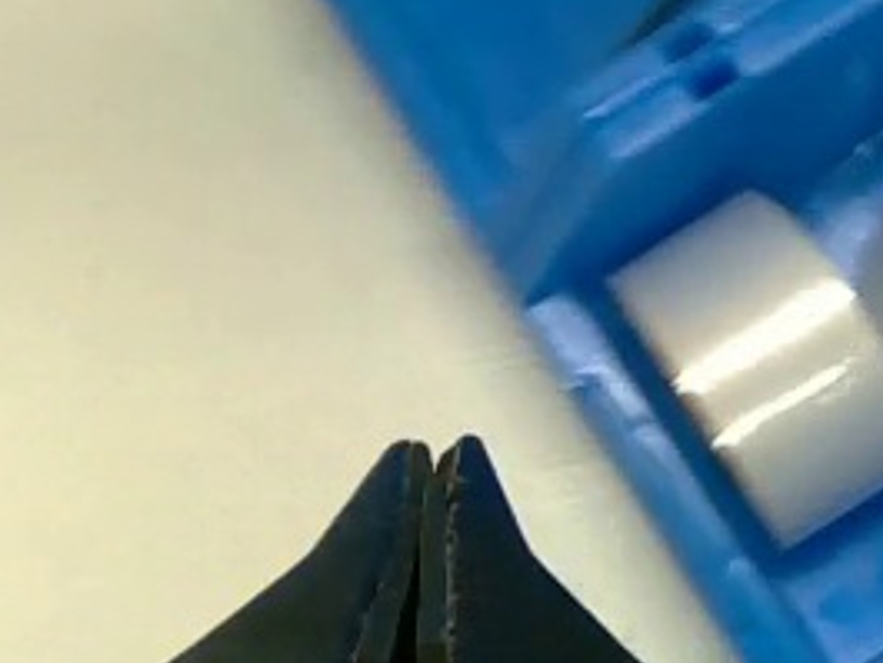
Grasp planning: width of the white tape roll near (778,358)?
I'd say 4.7 cm.
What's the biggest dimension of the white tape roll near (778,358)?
I'd say 7.9 cm.
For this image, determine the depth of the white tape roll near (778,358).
Approximately 30.8 cm.
